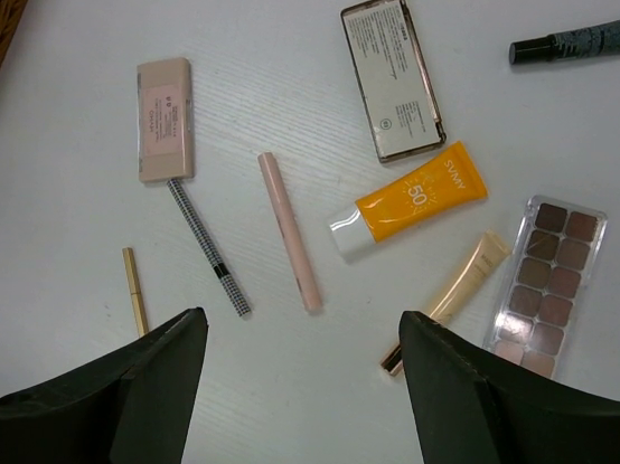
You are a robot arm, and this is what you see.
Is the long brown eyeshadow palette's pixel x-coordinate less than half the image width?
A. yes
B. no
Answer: B.
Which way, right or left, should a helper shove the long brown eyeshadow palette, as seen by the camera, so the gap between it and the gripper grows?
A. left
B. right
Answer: B.
